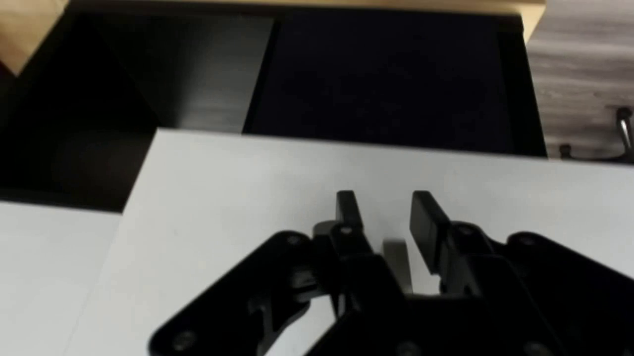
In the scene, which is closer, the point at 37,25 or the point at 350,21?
the point at 350,21

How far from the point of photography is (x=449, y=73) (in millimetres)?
501

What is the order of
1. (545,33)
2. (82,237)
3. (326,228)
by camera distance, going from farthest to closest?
(545,33) > (82,237) > (326,228)

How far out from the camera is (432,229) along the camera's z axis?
141mm

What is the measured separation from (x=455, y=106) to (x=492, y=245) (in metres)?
0.382

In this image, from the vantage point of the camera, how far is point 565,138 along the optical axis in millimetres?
2285

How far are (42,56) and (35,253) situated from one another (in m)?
0.352

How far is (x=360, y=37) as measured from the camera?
54.8 cm

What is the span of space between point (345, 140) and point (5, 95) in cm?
51.6

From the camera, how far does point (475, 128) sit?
450mm

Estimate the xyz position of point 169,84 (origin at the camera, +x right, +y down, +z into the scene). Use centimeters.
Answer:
(-32.2, -20.3, 78.1)

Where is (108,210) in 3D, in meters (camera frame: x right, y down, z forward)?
(-0.260, 0.039, 0.448)

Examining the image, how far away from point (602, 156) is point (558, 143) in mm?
291

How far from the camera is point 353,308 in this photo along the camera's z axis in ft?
0.289

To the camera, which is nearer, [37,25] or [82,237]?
[82,237]

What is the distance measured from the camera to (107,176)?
0.735 meters

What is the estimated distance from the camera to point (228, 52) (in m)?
0.684
